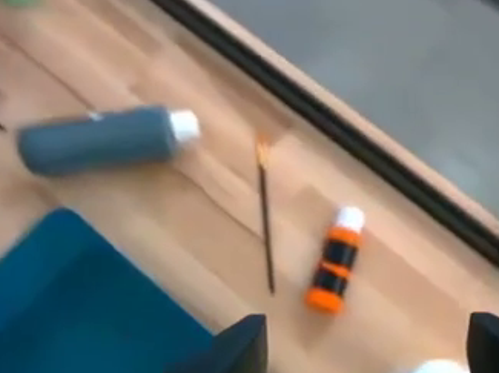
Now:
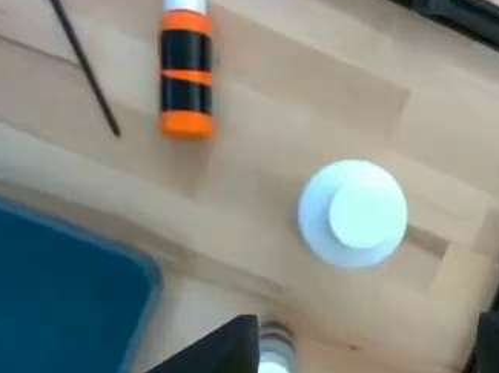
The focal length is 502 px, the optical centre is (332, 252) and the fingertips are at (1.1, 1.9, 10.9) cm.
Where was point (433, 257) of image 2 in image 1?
out of view
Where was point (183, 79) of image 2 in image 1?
[333, 270]
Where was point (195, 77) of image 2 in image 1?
[341, 271]
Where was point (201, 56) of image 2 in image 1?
[350, 259]
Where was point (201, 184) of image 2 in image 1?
[317, 345]
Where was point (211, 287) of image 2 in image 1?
out of view
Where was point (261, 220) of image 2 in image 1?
out of view
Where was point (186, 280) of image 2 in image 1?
out of view
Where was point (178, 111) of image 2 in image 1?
[324, 290]
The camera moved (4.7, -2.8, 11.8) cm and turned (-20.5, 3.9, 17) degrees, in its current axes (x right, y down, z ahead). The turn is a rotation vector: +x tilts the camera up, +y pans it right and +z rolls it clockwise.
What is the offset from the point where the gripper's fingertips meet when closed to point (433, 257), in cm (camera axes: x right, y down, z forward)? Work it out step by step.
In image 1: out of view, so can't triangulate
Estimated depth ≈ 36.5 cm
Right of the camera = (x - centre x) × depth / focal length = (433 - 332) × 36.5 / 502 = 7.3 cm
Down from the camera = (y - centre y) × depth / focal length = (257 - 252) × 36.5 / 502 = 0.4 cm
From the fingertips = (right, down, depth) - fingertips = (7.3, 0.4, 36.5) - (1.1, 1.9, 10.9) = (6.2, -1.5, 25.6) cm
If I closed now, would that point be between the fingertips? no
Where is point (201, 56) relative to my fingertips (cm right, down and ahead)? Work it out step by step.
In image 1: (350, 259)
Lens distortion: small
Without the rotation = (350, 259) rotated by (20.5, -3.9, -17) degrees = (289, 74)
Shift in x = 289 - 201 = 88 px
Pixels from centre = 289 - 332 = -43 px
Depth = (focal length × move right - pixels from centre × move ahead) / shift = (502 × 4.7 - (-43) × 11.8) / 88 = (2359.4 - (-507.4)) / 88 = 2866.8 / 88 = 32.6 cm
Right of the camera ≈ -8.5 cm
Down from the camera ≈ -12.9 cm
From the fingertips = (right, down, depth) - fingertips = (-8.5, -12.9, 32.6) - (1.1, 1.9, 10.9) = (-9.6, -14.8, 21.7) cm
If I closed now, would that point be between the fingertips? no
